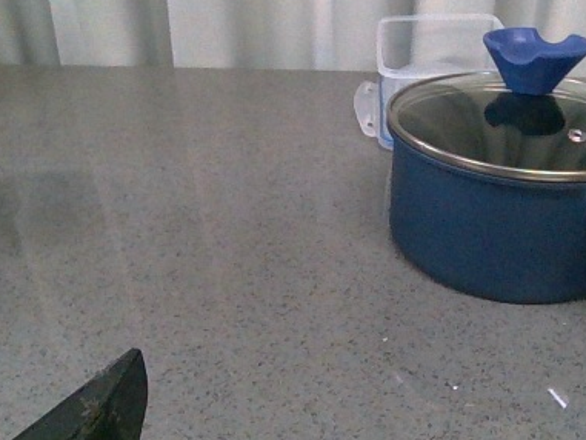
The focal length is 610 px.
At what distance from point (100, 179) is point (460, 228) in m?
0.32

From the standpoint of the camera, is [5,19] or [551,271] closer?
[551,271]

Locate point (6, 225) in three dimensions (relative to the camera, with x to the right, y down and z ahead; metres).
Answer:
(-0.210, 0.004, 0.464)

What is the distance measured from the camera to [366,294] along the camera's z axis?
374 millimetres

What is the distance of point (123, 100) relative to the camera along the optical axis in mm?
696

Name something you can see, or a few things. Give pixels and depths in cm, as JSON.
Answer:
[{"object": "dark navy pot", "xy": [520, 190], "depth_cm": 31.5}]

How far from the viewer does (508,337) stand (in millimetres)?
334

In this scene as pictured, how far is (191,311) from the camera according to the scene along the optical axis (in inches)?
14.42

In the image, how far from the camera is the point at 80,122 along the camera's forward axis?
0.64m

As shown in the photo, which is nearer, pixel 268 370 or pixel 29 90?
pixel 268 370

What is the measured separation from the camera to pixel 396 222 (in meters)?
0.41

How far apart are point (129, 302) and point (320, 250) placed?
0.13 meters

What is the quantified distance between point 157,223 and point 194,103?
0.26 meters

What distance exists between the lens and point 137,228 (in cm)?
45.4

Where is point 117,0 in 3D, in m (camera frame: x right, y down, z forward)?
(-0.219, -0.275, 0.786)

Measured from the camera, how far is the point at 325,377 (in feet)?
1.03

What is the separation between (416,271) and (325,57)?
1.500ft

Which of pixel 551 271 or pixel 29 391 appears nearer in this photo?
pixel 29 391
